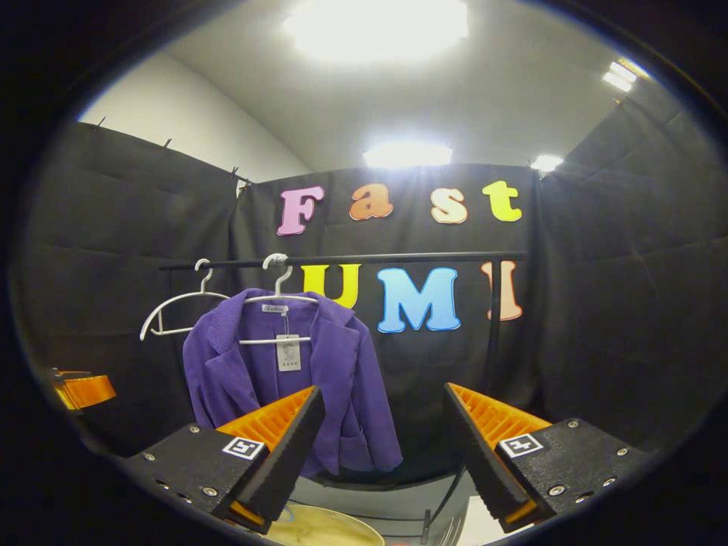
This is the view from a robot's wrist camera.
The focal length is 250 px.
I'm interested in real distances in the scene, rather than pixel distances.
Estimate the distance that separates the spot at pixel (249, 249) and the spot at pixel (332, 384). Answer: The vector from the spot at pixel (249, 249) to the spot at pixel (332, 384) has a length of 1.14 metres.
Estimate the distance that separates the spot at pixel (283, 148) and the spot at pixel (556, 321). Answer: The vector from the spot at pixel (283, 148) to the spot at pixel (556, 321) has a length of 3.47 metres.
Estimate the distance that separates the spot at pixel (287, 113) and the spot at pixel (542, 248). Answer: The vector from the spot at pixel (287, 113) to the spot at pixel (542, 248) has a length of 2.75 metres.
